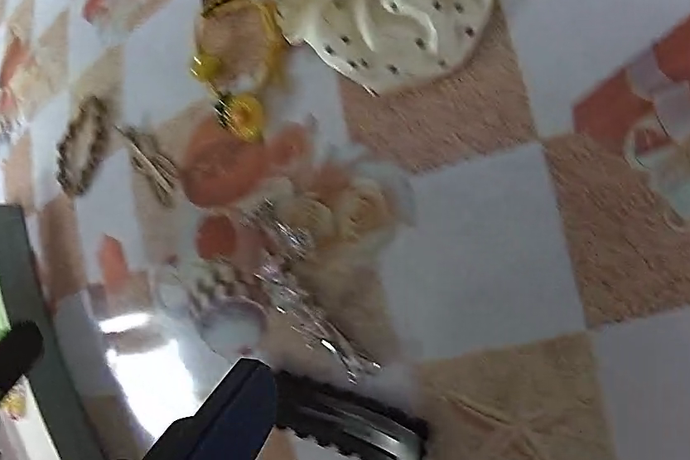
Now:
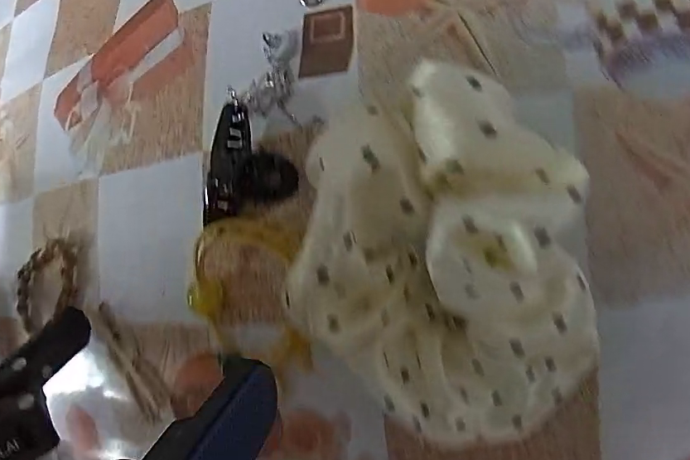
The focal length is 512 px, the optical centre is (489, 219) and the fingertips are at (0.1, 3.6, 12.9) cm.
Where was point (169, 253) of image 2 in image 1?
[177, 58]
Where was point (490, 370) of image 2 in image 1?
[408, 10]
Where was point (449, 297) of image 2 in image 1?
out of view
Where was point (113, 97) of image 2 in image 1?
out of view
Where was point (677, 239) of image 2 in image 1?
out of view
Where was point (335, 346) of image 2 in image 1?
out of view
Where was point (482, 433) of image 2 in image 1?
[411, 74]
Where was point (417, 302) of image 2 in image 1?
out of view
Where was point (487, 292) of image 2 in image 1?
out of view
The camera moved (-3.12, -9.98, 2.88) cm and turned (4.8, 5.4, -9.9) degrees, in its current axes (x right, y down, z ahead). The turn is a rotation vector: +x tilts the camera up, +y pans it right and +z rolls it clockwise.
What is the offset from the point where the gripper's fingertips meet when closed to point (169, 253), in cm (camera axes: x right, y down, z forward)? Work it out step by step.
Same point in image 1: (177, 58)
Lens distortion: too large to triangulate
Depth by eye ≈ 16.7 cm
Right of the camera ≈ -12.2 cm
Down from the camera ≈ 1.3 cm
From the fingertips = (right, down, depth) − fingertips = (-12.2, 1.3, 16.7) − (0.1, 3.6, 12.9) = (-12.3, -2.3, 3.8) cm
Would closing now pinch that exact spot? no
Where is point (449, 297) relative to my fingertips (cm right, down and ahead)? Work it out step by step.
Same point in image 1: out of view, so can't triangulate
Depth by eye ≈ 11.6 cm
Right of the camera = (x − centre x) × depth ÷ focal length = (449 − 489) × 11.6 ÷ 512 = -0.9 cm
Down from the camera = (y − centre y) × depth ÷ focal length = (297 − 219) × 11.6 ÷ 512 = 1.8 cm
From the fingertips = (right, down, depth) − fingertips = (-0.9, 1.8, 11.6) − (0.1, 3.6, 12.9) = (-1.0, -1.8, -1.3) cm
Would closing now pinch that exact spot? no
